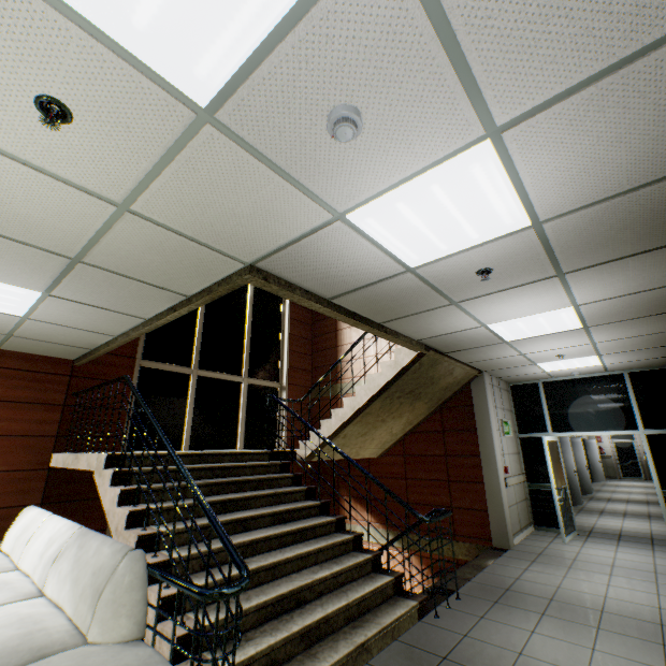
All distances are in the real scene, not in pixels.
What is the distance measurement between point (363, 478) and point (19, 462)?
6.67 m

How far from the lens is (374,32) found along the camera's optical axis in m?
1.31

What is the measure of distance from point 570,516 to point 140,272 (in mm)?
9082

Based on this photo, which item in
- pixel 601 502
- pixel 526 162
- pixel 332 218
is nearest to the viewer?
pixel 526 162

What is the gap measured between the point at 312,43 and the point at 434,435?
7.55 m

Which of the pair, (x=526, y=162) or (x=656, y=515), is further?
(x=656, y=515)

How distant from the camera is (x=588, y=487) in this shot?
42.6ft

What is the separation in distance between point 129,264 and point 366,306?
91.9 inches

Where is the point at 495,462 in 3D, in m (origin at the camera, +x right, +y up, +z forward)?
(3.18, -2.53, 6.72)

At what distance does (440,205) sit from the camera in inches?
88.8

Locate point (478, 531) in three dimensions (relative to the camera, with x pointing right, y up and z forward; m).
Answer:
(2.82, -3.84, 6.67)

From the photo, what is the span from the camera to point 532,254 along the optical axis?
112 inches

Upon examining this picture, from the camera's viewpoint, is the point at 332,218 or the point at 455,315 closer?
the point at 332,218

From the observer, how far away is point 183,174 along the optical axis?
197 cm

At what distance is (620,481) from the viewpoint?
17.3 m

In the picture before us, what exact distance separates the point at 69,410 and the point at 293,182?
19.9ft

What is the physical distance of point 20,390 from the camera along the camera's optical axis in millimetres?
5397

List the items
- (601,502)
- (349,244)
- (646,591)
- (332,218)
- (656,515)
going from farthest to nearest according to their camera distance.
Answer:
(601,502)
(656,515)
(646,591)
(349,244)
(332,218)

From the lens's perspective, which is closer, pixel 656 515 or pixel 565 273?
pixel 565 273

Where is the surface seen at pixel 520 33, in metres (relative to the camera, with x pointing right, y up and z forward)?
(0.72, 1.15, 1.32)

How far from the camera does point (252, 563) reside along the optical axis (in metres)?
3.43

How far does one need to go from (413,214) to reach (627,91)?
1.14 metres

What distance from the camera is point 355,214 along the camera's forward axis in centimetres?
233
